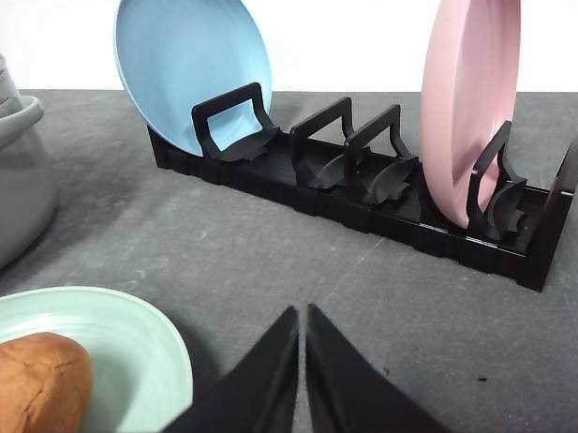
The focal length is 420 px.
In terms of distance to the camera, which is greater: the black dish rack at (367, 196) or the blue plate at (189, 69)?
the blue plate
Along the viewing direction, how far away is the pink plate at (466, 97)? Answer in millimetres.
approximately 344 mm
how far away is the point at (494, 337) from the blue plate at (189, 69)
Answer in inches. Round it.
approximately 16 in
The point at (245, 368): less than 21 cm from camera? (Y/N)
Y
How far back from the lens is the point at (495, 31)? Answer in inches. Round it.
approximately 14 in
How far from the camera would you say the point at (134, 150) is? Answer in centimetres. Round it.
approximately 54 cm
